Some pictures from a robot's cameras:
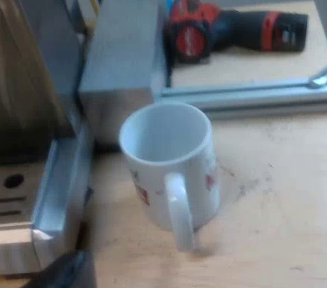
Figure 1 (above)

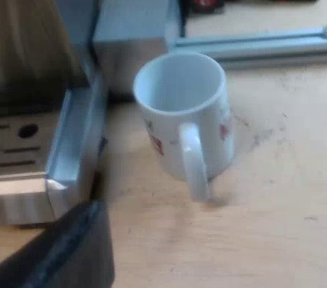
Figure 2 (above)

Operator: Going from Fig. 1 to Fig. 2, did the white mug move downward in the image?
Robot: No
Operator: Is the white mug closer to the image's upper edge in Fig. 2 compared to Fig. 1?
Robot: Yes
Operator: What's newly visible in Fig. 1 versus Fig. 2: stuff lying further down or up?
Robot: Up
